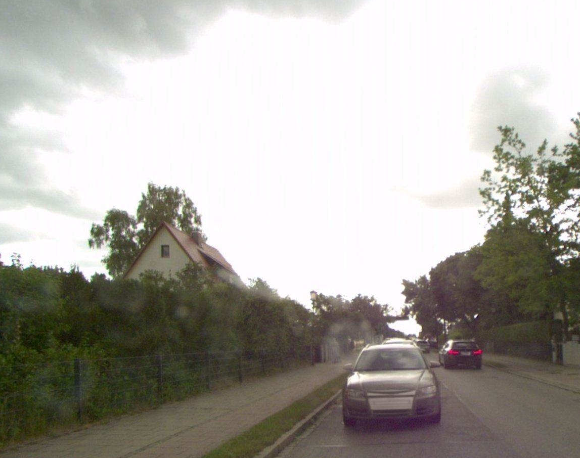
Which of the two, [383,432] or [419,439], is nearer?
[419,439]

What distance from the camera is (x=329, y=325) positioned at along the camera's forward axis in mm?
33122

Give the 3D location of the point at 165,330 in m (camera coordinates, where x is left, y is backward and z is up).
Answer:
(2.70, -10.95, -2.31)

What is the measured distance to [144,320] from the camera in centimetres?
1125

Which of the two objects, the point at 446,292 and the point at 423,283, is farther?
the point at 423,283

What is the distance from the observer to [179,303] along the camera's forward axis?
13729 millimetres

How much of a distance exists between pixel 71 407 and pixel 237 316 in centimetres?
954

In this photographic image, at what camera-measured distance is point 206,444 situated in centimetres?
682

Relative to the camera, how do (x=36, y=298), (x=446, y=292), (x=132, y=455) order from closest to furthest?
(x=132, y=455) < (x=36, y=298) < (x=446, y=292)

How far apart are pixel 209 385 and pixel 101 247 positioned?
40404 millimetres

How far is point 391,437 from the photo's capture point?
22.8 ft

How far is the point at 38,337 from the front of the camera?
30.9 ft

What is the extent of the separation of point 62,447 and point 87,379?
153 centimetres

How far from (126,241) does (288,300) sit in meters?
30.5

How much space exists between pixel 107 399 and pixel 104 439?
1527 millimetres

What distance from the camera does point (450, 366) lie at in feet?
65.2

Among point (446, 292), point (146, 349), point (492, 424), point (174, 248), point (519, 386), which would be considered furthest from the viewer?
point (446, 292)

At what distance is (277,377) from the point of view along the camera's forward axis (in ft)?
58.4

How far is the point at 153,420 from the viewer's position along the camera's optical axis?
9.02 meters

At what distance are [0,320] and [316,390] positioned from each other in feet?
23.2

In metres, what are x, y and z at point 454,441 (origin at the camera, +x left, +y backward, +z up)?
(-2.52, -6.33, -3.22)

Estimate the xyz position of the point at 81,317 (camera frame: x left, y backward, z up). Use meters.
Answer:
(4.11, -10.45, -1.90)

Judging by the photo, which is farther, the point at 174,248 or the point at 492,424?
the point at 174,248
